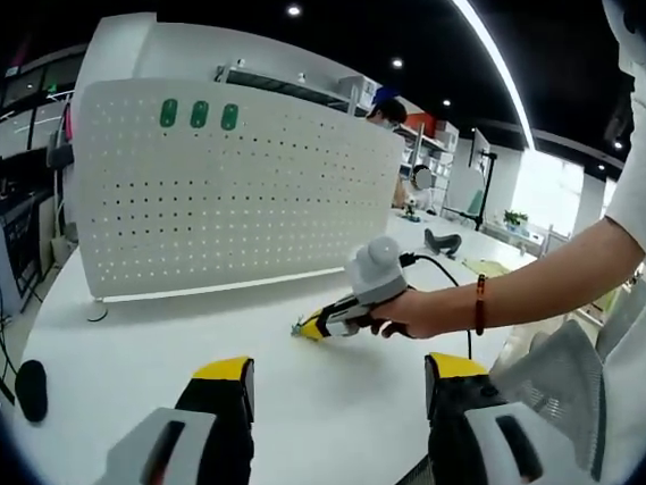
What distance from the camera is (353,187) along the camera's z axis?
0.538 meters

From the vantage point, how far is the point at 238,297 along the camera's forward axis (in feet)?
1.395

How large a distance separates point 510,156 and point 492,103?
60.67 inches

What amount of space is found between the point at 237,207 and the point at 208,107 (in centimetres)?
18.2

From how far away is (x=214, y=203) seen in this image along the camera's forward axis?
1.225 feet

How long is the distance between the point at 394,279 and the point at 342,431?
0.619ft

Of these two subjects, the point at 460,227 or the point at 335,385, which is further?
the point at 460,227

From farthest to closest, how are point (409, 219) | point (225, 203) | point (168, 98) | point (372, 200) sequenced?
point (409, 219) → point (372, 200) → point (225, 203) → point (168, 98)

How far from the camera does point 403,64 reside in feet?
9.451

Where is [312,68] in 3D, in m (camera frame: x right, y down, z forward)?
(-0.169, -2.336, 2.617)

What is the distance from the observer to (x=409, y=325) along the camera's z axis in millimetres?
277

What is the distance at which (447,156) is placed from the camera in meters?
4.266

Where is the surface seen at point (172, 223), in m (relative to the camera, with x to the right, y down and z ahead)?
(-0.250, -0.033, 0.340)

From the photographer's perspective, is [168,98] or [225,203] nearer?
[168,98]

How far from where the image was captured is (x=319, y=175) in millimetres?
474

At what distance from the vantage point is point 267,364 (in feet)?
0.951

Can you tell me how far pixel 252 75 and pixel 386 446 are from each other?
8.453 ft

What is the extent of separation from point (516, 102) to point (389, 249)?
3704mm

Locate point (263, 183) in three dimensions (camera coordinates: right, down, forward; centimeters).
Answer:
(-10.6, -10.6, 41.3)

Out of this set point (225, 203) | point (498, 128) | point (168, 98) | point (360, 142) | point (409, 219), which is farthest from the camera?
point (498, 128)

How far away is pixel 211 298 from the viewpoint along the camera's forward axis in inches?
15.88

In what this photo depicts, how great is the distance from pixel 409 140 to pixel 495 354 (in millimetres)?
4079

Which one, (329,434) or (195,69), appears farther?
(195,69)
